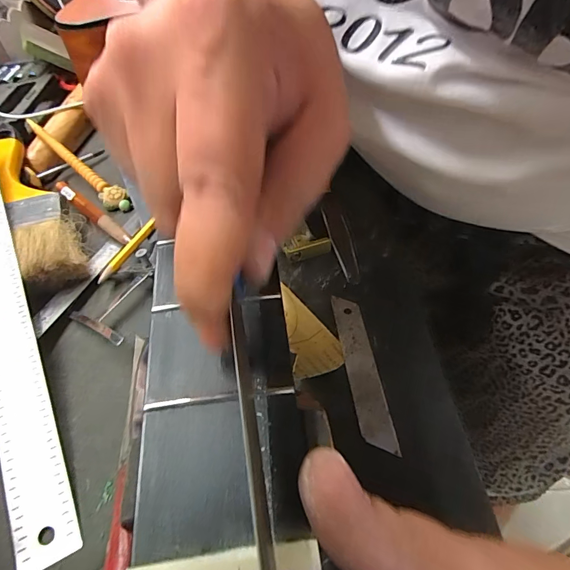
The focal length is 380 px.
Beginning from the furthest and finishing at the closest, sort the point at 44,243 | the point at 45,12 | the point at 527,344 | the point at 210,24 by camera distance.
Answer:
the point at 45,12
the point at 527,344
the point at 44,243
the point at 210,24

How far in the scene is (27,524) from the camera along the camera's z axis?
0.181 m

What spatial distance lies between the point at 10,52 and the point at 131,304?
525mm

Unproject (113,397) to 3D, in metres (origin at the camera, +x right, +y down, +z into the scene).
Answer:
(-0.104, 0.068, 0.228)

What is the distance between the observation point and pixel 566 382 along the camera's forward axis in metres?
0.332

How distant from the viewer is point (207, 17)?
89mm

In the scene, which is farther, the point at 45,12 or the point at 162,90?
the point at 45,12

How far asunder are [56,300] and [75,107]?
0.274 metres

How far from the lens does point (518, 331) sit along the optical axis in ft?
1.094

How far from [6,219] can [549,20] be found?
33.8 centimetres

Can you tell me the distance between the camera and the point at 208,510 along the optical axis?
9.3 cm

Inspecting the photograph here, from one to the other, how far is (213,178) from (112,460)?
0.589 ft

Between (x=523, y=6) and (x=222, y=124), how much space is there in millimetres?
109

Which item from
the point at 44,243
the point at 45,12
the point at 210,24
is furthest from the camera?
the point at 45,12

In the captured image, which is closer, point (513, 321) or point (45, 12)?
point (513, 321)

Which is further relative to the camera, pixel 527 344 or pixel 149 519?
pixel 527 344

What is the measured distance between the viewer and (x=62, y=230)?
28.8cm

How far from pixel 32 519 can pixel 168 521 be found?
14.4 cm

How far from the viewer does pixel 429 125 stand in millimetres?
207

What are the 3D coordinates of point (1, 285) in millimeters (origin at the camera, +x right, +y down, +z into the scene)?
(-193, 0, 253)

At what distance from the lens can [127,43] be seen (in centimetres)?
9.9

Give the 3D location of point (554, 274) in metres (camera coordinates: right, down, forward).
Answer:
(0.202, -0.008, 0.299)

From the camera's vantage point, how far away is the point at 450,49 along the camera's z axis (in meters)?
0.181
